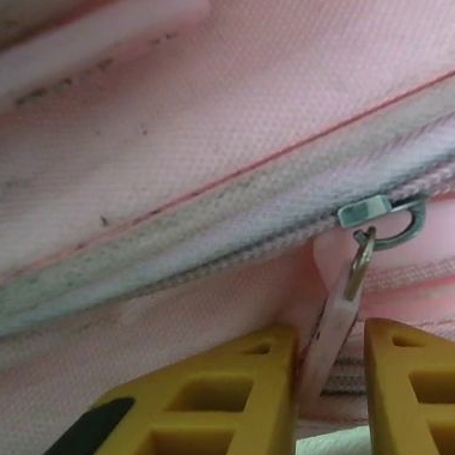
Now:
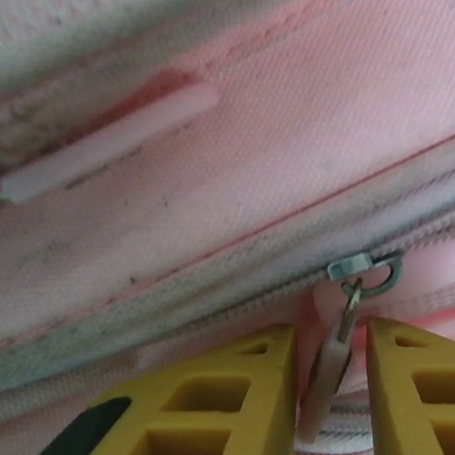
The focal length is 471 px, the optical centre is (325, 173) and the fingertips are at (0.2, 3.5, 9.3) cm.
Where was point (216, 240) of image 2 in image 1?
[205, 174]
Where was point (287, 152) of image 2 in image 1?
[291, 70]
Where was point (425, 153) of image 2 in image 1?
out of view
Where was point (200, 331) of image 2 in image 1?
[189, 283]
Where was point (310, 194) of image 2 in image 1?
[318, 120]
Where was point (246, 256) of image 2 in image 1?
[240, 195]
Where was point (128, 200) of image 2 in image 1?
[101, 129]
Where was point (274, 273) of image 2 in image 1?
[275, 216]
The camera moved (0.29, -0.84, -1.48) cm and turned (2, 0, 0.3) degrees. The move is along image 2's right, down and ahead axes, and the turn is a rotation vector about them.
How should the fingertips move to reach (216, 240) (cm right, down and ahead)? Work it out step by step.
In image 1: (205, 174)
Lens distortion: small
With the camera's turn undone = (205, 174) rotated by (-2, 0, -0.3) degrees = (205, 191)
Shift in y = 191 − 240 = -49 px
Pixels from centre = 191 − 173 = 18 px
Depth = (focal length × move down − pixels from centre × move ahead) ÷ shift = (471 × (-0.84) − 18 × (-1.48)) ÷ (-49) = (-395.64 − (-26.64)) ÷ (-49) = -369 ÷ (-49) = 7.5 cm
Right of the camera = (x − centre x) × depth ÷ focal length = (216 − 325) × 7.5 ÷ 471 = -1.7 cm
Down from the camera = (y − centre y) × depth ÷ focal length = (240 − 173) × 7.5 ÷ 471 = 1.1 cm
From the fingertips = (right, down, depth) − fingertips = (-1.7, 1.1, 7.5) − (0.2, 3.5, 9.3) = (-1.9, -2.4, -1.8) cm
Between the fingers? no
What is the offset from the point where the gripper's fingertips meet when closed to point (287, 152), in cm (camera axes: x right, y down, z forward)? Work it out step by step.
In image 1: (291, 70)
Lens distortion: small
With the camera's turn undone = (291, 70) rotated by (-2, 0, -0.3) degrees = (291, 87)
Shift in y = 87 − 152 = -65 px
Pixels from centre = 87 − 173 = -86 px
Depth = (focal length × move down − pixels from centre × move ahead) ÷ shift = (471 × (-0.84) − (-86) × (-1.48)) ÷ (-65) = (-395.64 − 127.28) ÷ (-65) = -522.92 ÷ (-65) = 8.0 cm
Right of the camera = (x − centre x) × depth ÷ focal length = (287 − 325) × 8.0 ÷ 471 = -0.6 cm
Down from the camera = (y − centre y) × depth ÷ focal length = (152 − 173) × 8.0 ÷ 471 = -0.4 cm
From the fingertips = (right, down, depth) − fingertips = (-0.6, -0.4, 8.0) − (0.2, 3.5, 9.3) = (-0.8, -3.9, -1.3) cm
Between the fingers? no
